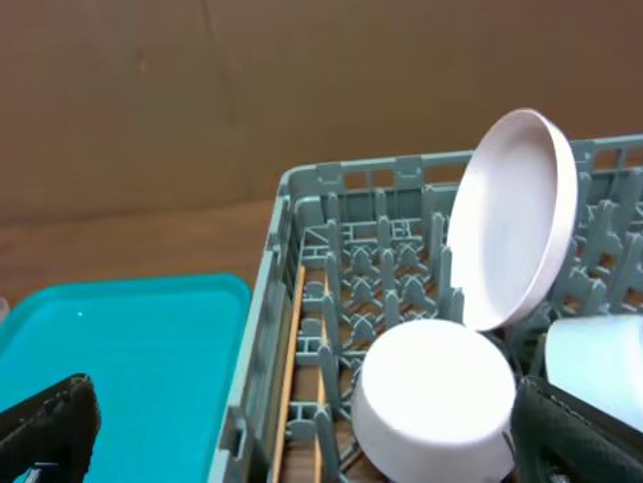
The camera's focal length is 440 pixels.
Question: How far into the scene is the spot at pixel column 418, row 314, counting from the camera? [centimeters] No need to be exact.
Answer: The camera is 43 centimeters from the spot at pixel column 418, row 314.

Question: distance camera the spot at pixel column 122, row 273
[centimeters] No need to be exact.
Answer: Close to 58 centimeters.

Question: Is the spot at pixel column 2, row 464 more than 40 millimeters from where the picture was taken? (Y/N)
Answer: Y.

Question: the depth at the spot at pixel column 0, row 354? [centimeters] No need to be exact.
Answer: I'd say 47 centimeters.

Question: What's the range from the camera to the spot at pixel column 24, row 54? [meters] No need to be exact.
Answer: That's 0.54 meters.

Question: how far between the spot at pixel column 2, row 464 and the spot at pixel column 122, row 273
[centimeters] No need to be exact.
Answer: Around 56 centimeters.

